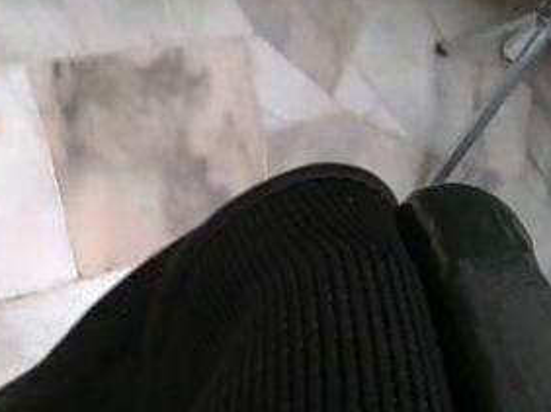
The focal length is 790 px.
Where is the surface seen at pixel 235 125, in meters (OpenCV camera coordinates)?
(-0.061, -0.117, 1.175)

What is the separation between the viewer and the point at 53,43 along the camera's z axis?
1081mm

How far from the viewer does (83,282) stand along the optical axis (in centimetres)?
93.9

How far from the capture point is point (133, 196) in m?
1.03

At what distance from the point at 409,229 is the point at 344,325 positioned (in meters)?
0.02

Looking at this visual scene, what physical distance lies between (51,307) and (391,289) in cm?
88.3

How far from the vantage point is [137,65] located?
3.733 ft

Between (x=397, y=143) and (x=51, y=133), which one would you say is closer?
(x=51, y=133)

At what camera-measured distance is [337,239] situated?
3.08 inches

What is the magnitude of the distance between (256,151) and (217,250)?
3.574ft

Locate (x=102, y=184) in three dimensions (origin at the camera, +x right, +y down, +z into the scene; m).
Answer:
(-0.223, -0.027, 1.014)

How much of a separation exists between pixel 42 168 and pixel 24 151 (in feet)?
0.10

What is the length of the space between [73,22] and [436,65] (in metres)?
0.70

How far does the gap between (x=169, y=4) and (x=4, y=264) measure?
517 millimetres

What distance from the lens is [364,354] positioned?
0.06m

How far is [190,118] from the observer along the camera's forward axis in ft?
3.74

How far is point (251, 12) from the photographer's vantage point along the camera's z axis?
4.300 ft

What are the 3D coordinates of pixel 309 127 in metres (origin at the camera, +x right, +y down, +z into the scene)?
(0.051, -0.122, 1.252)

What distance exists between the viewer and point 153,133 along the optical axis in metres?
1.09
